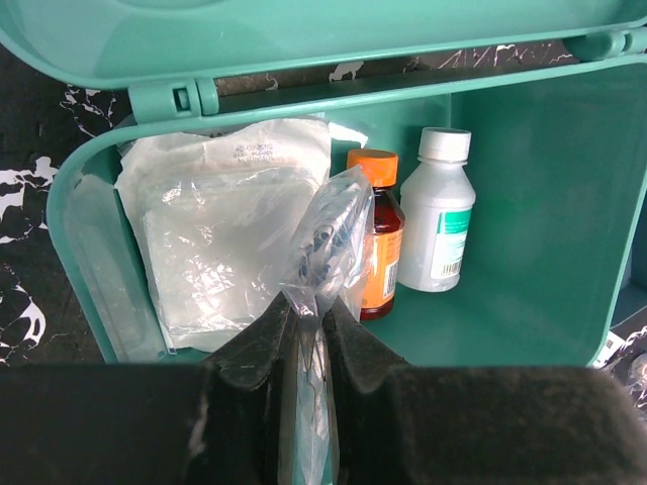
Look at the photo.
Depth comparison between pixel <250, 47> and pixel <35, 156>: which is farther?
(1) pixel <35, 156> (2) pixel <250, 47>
(1) pixel <35, 156>

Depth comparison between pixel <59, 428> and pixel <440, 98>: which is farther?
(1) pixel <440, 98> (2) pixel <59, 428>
(1) pixel <440, 98>

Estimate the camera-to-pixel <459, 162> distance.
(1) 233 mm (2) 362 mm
(1) 233 mm

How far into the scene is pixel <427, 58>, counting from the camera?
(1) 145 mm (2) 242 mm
(2) 242 mm

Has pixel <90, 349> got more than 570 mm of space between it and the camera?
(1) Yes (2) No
(2) No

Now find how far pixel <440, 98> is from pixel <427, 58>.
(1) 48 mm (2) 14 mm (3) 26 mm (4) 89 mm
(3) 26 mm

